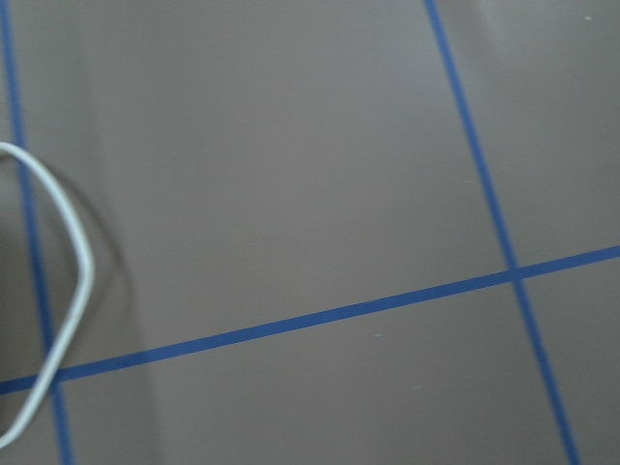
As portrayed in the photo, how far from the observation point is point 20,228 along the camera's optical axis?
1.261 feet

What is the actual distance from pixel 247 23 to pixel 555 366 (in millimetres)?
415

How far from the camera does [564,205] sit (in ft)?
1.340

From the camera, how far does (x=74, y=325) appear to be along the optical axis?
0.357 m

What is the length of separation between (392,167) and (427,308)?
129 millimetres

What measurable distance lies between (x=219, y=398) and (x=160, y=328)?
2.98 inches

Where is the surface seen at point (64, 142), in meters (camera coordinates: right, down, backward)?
(-0.218, -0.081, -0.399)

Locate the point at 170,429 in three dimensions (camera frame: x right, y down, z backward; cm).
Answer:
(-11.3, 15.8, -36.3)

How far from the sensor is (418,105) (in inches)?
16.51

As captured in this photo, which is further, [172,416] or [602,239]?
[602,239]

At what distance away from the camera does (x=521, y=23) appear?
43.8 cm

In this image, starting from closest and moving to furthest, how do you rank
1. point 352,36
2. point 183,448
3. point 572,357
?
point 183,448 < point 572,357 < point 352,36

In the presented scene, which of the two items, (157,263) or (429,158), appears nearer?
(157,263)

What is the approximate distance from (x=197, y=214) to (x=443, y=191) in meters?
0.220

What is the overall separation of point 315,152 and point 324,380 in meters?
0.199

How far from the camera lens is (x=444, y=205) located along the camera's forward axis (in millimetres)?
404

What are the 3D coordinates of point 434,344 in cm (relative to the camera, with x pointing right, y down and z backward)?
(10.6, 9.4, -38.3)

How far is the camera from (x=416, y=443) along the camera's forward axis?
36.9cm

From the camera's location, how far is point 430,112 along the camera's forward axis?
0.418 meters

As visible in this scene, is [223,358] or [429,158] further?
[429,158]

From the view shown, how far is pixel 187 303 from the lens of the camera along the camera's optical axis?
38.0 cm

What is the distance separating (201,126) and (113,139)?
7.9 cm

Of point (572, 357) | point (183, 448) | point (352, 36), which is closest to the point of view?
point (183, 448)
